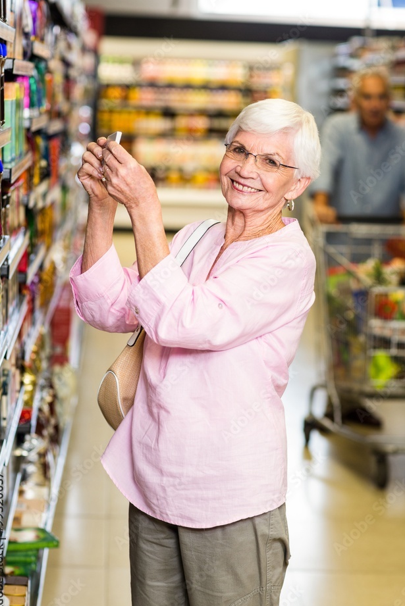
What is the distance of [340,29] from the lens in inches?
430

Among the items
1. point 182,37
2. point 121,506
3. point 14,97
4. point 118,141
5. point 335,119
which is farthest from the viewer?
point 182,37

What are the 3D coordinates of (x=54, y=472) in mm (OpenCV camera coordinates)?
(-616, 707, 3357)

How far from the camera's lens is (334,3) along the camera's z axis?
36.6 ft

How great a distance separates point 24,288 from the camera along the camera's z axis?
2981 mm

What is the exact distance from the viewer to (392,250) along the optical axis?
432 cm

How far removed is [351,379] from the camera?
4062 millimetres

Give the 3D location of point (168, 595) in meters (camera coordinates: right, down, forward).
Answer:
(-0.08, 0.70, 1.91)

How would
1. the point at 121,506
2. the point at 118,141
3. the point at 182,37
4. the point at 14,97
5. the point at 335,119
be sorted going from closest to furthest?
the point at 118,141
the point at 14,97
the point at 121,506
the point at 335,119
the point at 182,37

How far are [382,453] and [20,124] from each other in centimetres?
236

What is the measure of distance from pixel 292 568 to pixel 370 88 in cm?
307

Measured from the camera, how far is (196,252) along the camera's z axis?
1.92 metres

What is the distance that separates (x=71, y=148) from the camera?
560 centimetres

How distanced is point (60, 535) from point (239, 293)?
211 centimetres

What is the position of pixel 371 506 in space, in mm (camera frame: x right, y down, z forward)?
(791, 958, 3769)

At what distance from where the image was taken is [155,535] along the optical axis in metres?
1.87

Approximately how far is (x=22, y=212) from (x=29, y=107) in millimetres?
399

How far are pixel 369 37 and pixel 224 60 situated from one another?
6.99 ft

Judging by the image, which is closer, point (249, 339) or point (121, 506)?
point (249, 339)

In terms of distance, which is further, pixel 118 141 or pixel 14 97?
pixel 14 97

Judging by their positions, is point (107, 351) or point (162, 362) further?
point (107, 351)

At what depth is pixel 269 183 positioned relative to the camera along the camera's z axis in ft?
5.78

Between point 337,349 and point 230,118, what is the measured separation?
7.91 metres
